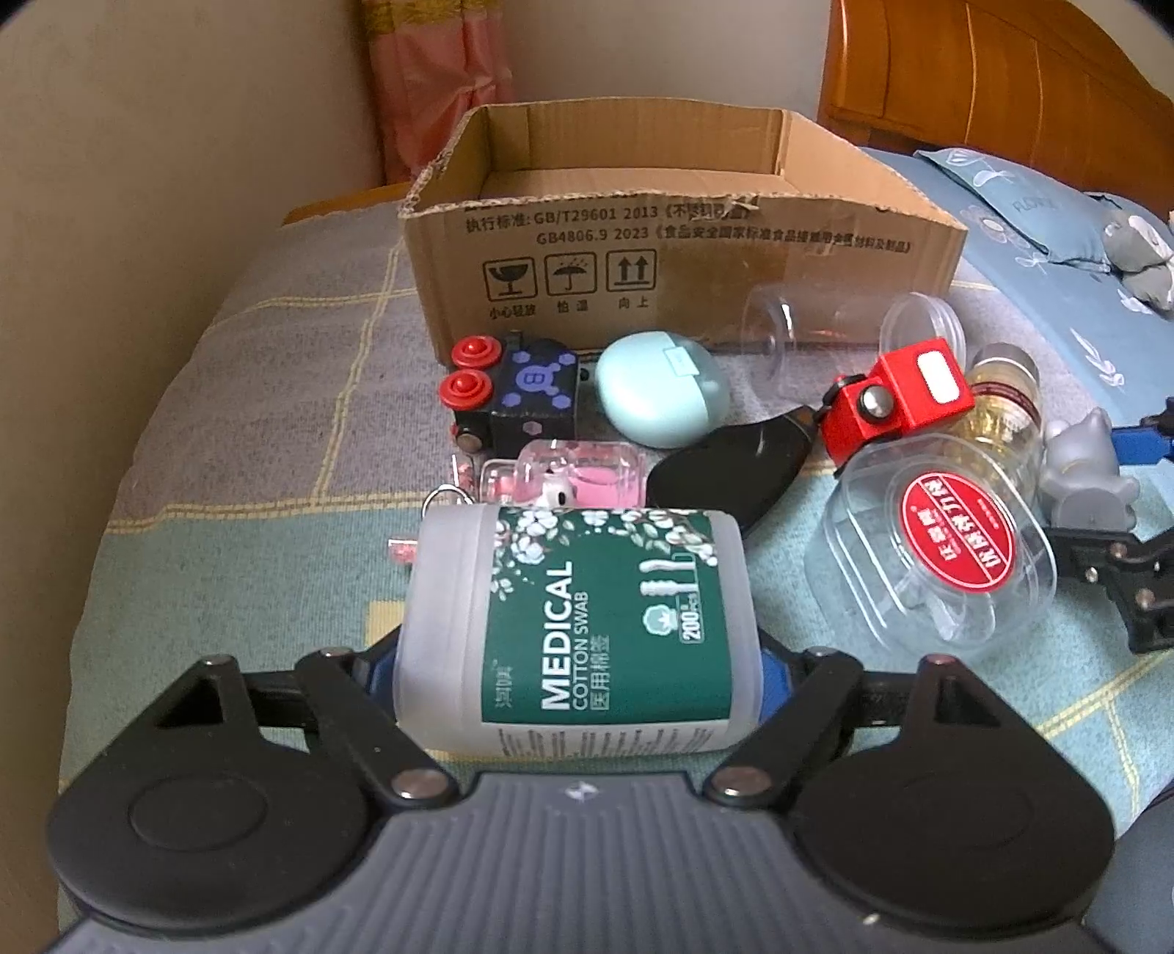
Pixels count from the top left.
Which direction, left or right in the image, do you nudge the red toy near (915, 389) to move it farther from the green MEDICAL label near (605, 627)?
right
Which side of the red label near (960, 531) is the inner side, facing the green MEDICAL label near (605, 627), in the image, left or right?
left
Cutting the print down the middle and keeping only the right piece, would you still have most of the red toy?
yes
